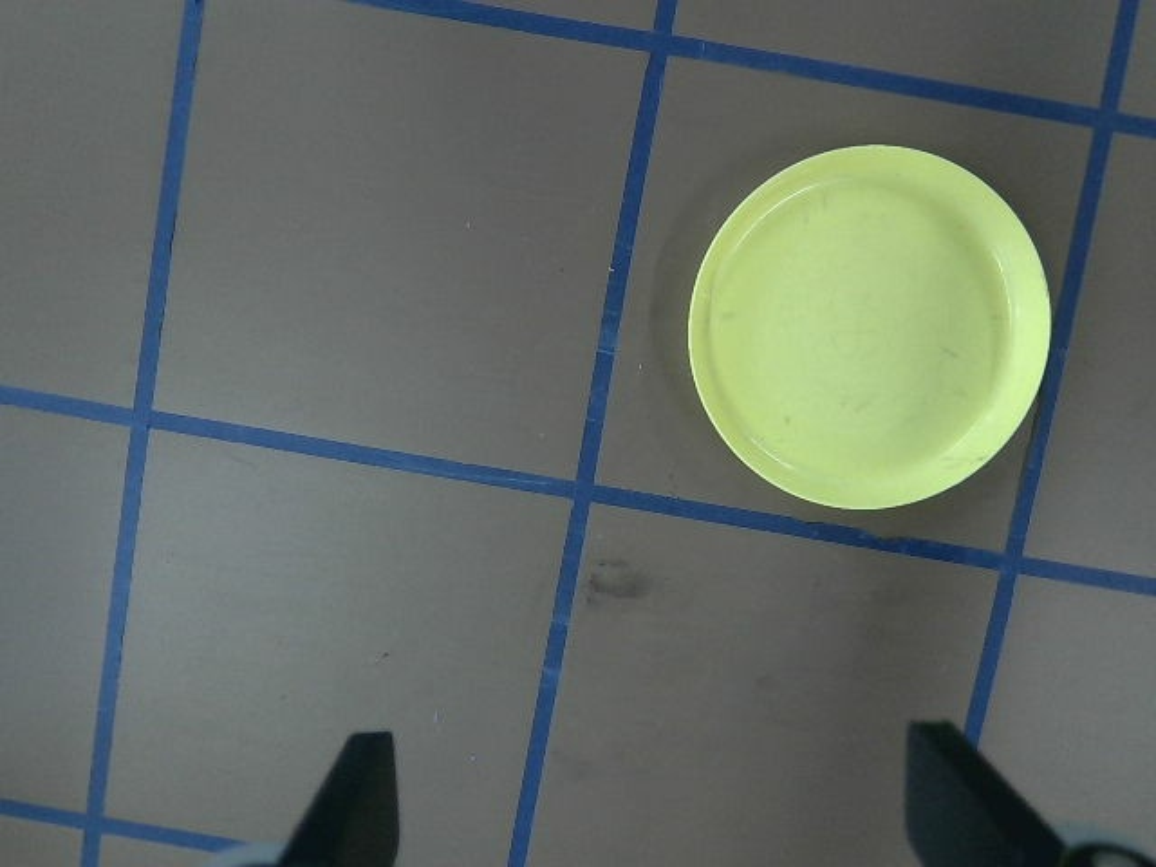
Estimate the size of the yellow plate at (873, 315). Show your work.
True size ~ 18.4 cm
Opposite edges: (868, 147), (868, 508)
Apparent size = 508 - 147 = 361 px
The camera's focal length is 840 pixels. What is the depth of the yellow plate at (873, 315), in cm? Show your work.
Distance = focal length * true size / apparent size = 840 * 18.4 / 361 = 42.8 cm
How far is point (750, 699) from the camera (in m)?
0.462
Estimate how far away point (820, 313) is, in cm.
43.6
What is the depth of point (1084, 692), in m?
0.459
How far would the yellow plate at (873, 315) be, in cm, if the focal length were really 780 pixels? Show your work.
Distance = focal length * true size / apparent size = 780 * 18.4 / 361 = 39.8 cm
